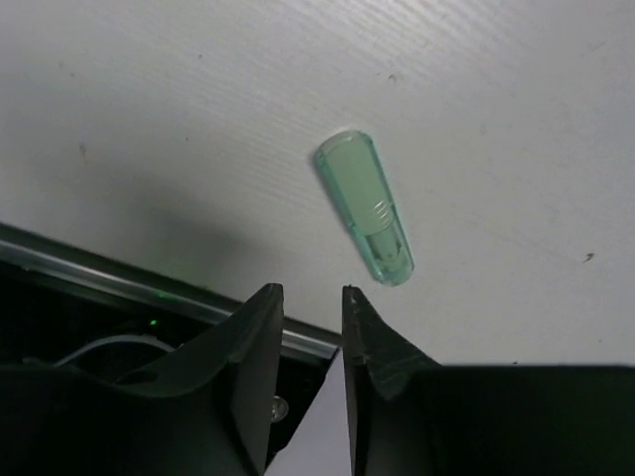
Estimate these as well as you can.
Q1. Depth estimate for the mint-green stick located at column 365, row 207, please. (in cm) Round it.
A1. 22 cm or so.

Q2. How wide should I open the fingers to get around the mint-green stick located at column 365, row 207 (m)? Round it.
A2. Around 0.03 m across.

